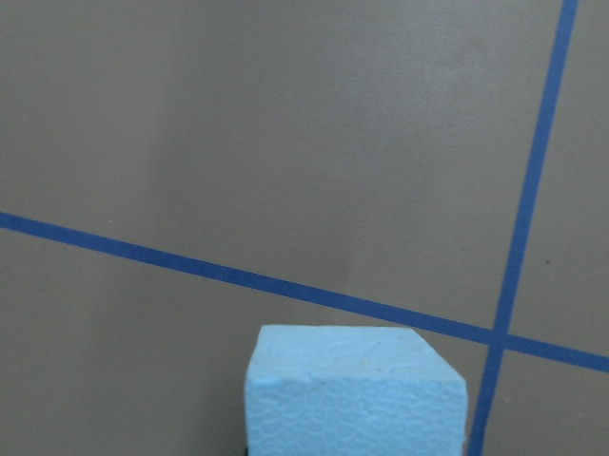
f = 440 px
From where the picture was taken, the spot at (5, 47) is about 11.4 inches away.
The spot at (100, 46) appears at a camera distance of 11.4 inches.
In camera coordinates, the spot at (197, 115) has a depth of 11.4 inches.
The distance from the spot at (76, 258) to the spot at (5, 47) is 5.9 inches.
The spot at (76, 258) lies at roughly 11.3 inches from the camera.
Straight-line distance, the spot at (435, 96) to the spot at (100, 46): 8.8 inches.
